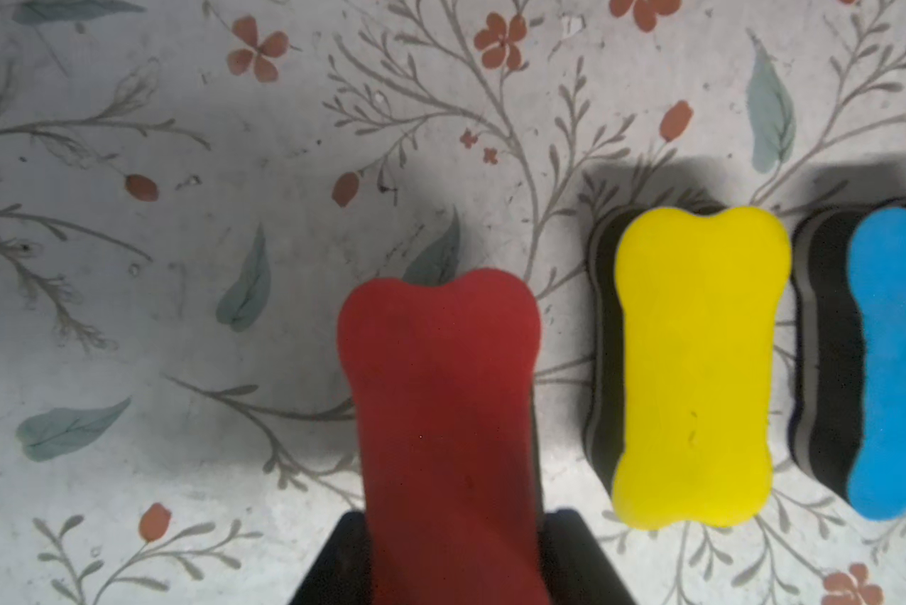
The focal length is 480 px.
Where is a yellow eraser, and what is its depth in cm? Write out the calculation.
Location: (703, 271)
Edges: (699, 521), (703, 217)
Size in pixels = √((703 − 699)² + (521 − 217)²) = 304 px
Physical size ≈ 6.6 cm
Depth = focal length × physical size / size in pixels = 480 × 6.6 / 304 = 10.4 cm
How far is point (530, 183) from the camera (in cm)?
11.7
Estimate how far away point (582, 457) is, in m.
0.129
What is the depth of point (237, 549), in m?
0.130
